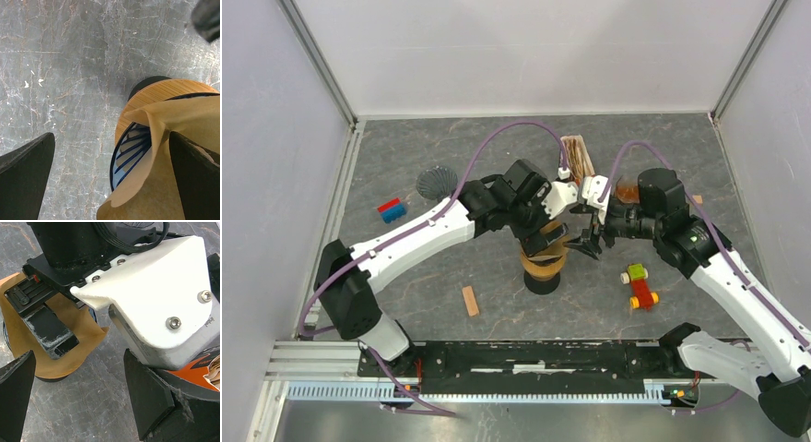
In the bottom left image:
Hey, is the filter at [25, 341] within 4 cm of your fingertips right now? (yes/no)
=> No.
